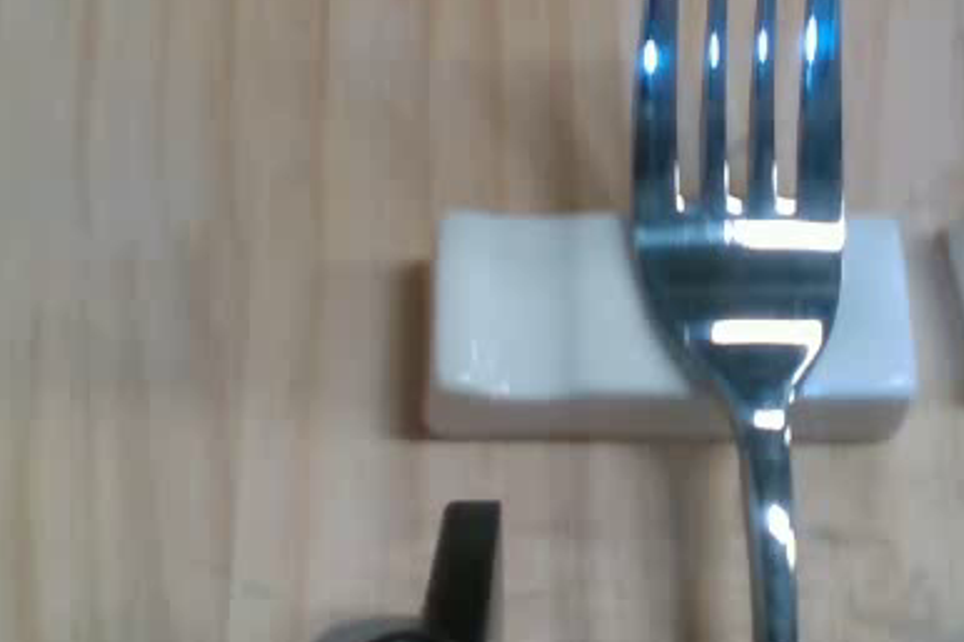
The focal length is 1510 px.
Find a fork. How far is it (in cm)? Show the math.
Position in the image: (740, 276)
Edges: (655, 319), (832, 319)
Span in the image = 832 − 655 = 177 px
Real span ≈ 2.7 cm
Distance = focal length × real span / span in the image = 1510 × 2.7 / 177 = 23.0 cm
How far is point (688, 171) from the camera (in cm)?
23.8
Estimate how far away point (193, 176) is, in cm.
25.5
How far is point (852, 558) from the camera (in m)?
0.235
